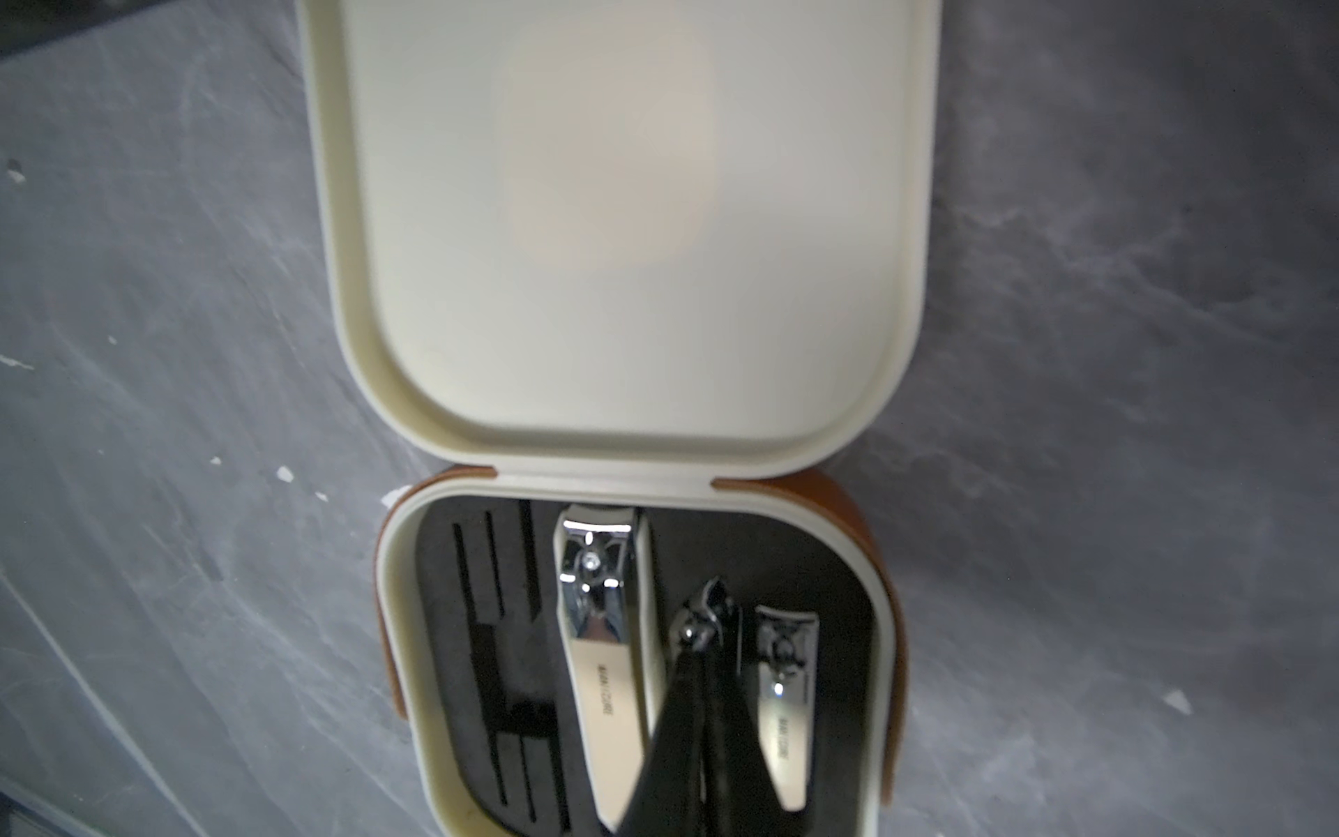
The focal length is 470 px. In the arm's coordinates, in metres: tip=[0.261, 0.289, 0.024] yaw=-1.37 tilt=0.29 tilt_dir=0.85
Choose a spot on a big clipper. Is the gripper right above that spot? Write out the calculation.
Big clipper: pixel (596, 652)
Spot straight below the gripper: (694, 626)
Gap right in the picture: about -0.015 m
Gap up in the picture: about 0.010 m (as if seen from straight overhead; perspective puts the point's pixel below the landing spot)
Picture right, in the arm's axes = (cos(yaw), sin(yaw)) = (cos(-1.37), sin(-1.37)) = (0.199, -0.980)
Picture up, in the arm's axes = (-sin(yaw), cos(yaw)) = (0.980, 0.199)
Move = gap right * picture right + gap up * picture up = -0.015 * (0.199, -0.980) + 0.010 * (0.980, 0.199) = (0.007, 0.017) m
Target = tip + move = (0.261, 0.289) + (0.007, 0.017) = (0.268, 0.306) m
Distance to move = sqrt(0.007^2 + 0.017^2) = 0.018 m
Lined up (within 0.02 m)? 0.018 < 0.02, so yes
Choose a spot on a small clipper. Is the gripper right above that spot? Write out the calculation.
Small clipper: pixel (782, 695)
Spot straight below the gripper: (694, 626)
Gap right in the picture: about 0.019 m
Gap up in the picture: about 0.003 m
Picture right, in the arm's axes = (cos(yaw), sin(yaw)) = (cos(-1.37), sin(-1.37)) = (0.199, -0.980)
Picture up, in the arm's axes = (-sin(yaw), cos(yaw)) = (0.980, 0.199)
Move = gap right * picture right + gap up * picture up = 0.019 * (0.199, -0.980) + 0.003 * (0.980, 0.199) = (0.007, -0.018) m
Target = tip + move = (0.261, 0.289) + (0.007, -0.018) = (0.268, 0.271) m
Distance to move = sqrt(0.007^2 + (-0.018)^2) = 0.019 m
Lined up (within 0.02 m)? 0.019 < 0.02, so yes
